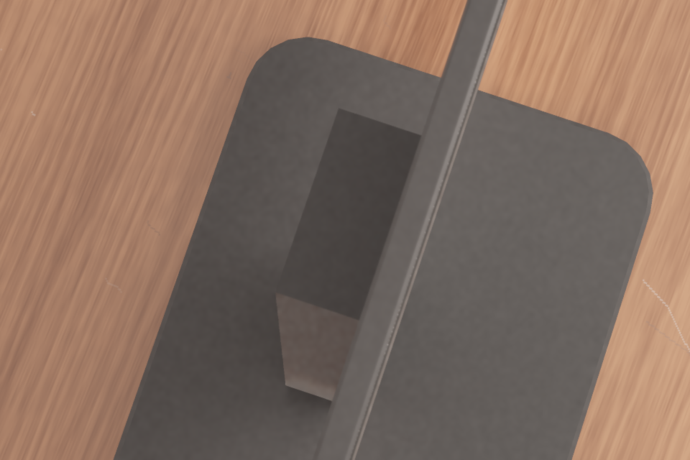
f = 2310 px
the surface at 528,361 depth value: 90.7 cm
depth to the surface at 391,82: 92.4 cm
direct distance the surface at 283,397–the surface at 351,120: 27.6 cm
